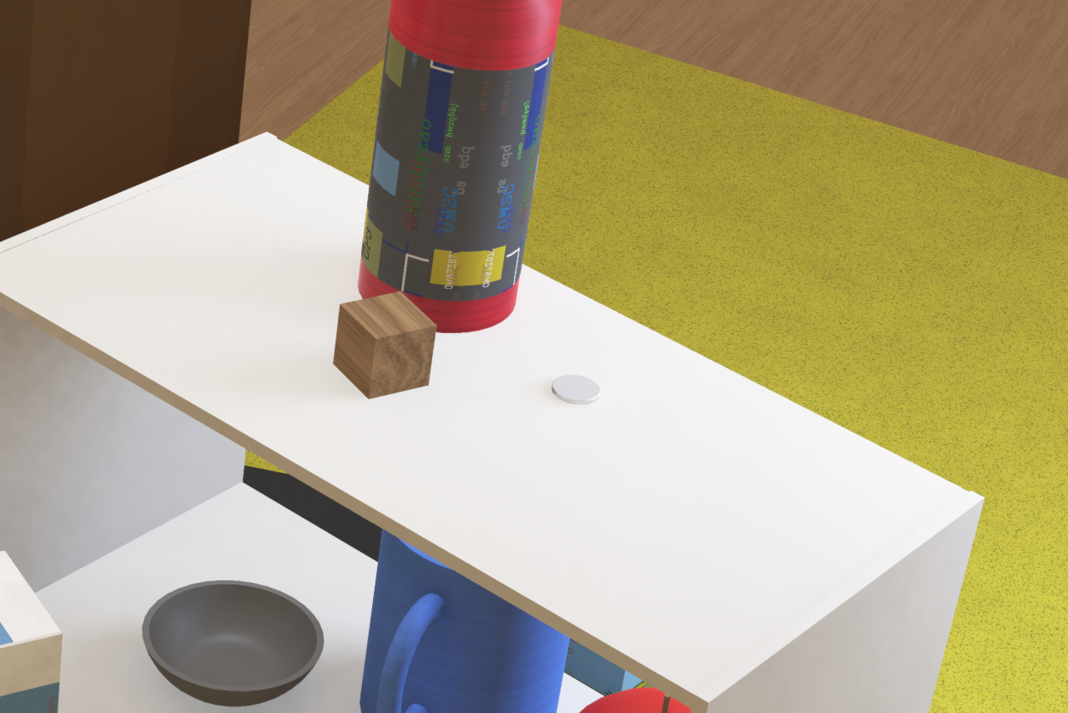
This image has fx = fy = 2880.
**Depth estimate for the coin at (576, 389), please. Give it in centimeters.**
112 cm

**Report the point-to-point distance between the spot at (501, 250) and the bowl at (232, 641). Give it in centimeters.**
23 cm

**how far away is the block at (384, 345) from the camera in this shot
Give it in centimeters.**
109 cm

